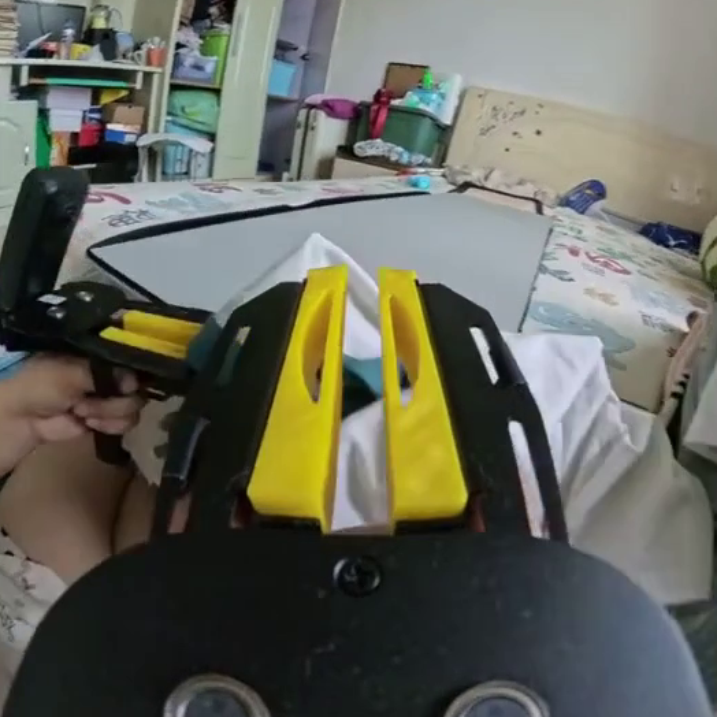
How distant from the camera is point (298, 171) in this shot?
3264 mm

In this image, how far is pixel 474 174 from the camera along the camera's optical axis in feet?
7.832

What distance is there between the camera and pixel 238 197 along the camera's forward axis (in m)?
1.029

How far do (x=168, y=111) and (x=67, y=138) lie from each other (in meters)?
0.918

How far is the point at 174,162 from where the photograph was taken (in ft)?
9.694

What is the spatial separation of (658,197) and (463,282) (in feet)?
8.930

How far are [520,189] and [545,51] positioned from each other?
1297 mm

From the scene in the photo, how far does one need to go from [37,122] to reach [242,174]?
1975mm

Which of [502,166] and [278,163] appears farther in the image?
[278,163]

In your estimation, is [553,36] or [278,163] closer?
[553,36]

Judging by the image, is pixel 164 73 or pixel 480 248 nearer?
pixel 480 248

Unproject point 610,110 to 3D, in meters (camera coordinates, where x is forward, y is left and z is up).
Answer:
(2.118, -1.956, 1.782)

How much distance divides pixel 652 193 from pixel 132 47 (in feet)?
14.496

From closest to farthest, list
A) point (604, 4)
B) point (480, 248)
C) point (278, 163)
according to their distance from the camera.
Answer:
point (480, 248)
point (604, 4)
point (278, 163)

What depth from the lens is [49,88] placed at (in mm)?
1858

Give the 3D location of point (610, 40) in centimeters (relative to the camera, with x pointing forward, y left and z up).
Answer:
(186.0, -198.3, 231.2)

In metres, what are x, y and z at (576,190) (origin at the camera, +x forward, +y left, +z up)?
(2.414, -1.658, 1.189)

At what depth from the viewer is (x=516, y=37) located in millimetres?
2230

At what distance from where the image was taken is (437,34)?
2.529 m

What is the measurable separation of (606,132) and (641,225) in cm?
76.2

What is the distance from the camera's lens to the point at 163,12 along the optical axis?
206.0cm

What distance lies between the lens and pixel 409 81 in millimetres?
2836

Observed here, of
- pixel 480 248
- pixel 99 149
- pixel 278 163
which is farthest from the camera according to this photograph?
pixel 278 163
